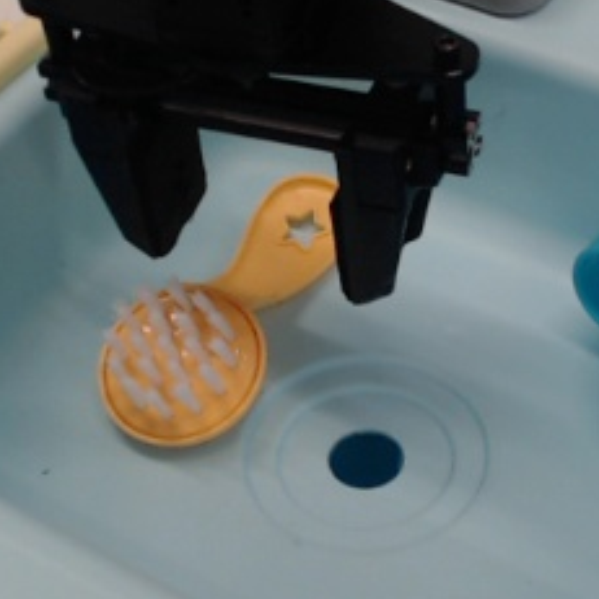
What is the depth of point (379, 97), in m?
0.321
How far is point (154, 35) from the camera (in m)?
0.323
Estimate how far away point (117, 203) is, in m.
0.361
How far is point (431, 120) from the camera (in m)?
0.326
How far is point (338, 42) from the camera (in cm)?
31.7
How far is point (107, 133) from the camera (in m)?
0.343
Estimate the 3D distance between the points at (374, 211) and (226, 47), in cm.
4.6
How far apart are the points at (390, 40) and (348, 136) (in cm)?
2.2
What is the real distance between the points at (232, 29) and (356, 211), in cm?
4.8
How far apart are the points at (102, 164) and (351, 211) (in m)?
0.060
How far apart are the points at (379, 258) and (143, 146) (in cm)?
6.0
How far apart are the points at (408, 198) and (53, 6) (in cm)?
8.5
